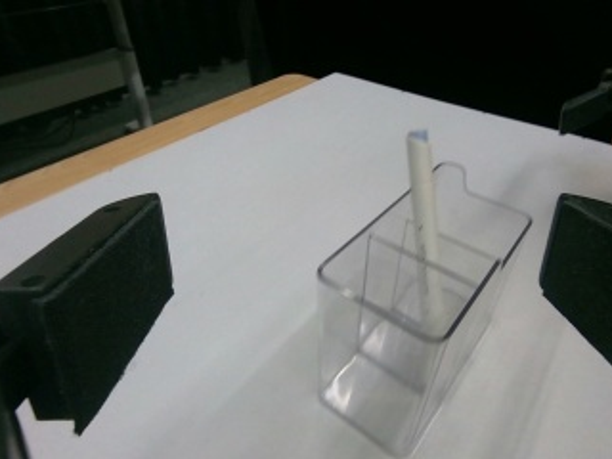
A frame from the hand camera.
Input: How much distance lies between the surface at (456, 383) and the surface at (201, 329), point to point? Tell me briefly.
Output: It comes to 0.170 m.
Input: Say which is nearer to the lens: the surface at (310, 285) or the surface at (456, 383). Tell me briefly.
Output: The surface at (456, 383) is closer.
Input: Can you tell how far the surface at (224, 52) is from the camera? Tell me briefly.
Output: Around 2.708 m.
